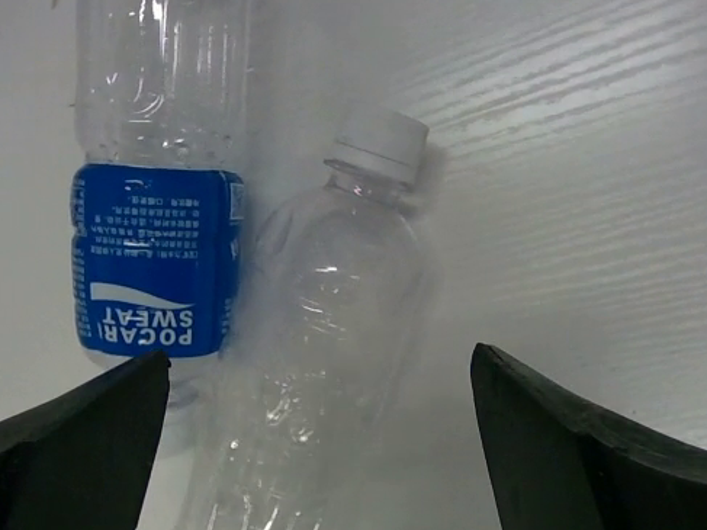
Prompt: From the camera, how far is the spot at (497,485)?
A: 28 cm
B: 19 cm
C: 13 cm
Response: C

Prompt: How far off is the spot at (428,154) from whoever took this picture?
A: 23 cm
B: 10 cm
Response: A

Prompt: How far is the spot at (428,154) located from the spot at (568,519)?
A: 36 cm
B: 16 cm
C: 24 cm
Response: B

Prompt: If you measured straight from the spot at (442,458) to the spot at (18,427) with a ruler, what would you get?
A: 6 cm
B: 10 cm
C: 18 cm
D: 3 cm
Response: C

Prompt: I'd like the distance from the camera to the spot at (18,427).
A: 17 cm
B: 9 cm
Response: B

